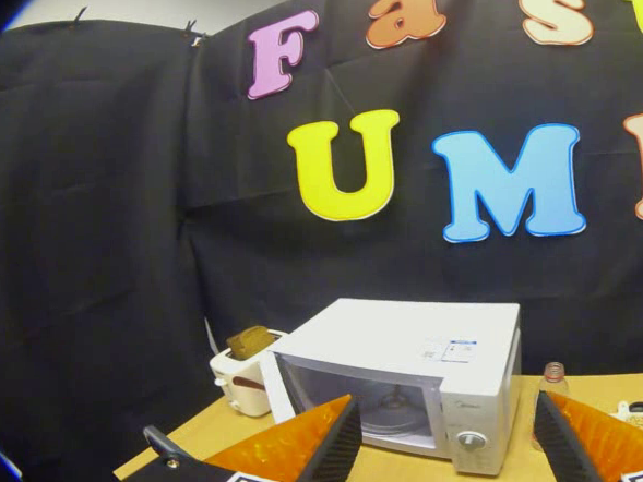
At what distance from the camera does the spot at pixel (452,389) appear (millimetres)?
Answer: About 379 millimetres from the camera.
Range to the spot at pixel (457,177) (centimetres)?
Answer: About 78.6 centimetres.
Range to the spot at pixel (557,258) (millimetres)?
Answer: Somewhere near 671 millimetres.
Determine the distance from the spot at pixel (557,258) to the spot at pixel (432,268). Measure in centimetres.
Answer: I get 31.7 centimetres.
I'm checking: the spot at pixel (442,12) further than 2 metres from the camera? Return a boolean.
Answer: False
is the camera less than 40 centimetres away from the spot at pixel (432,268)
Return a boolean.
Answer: False
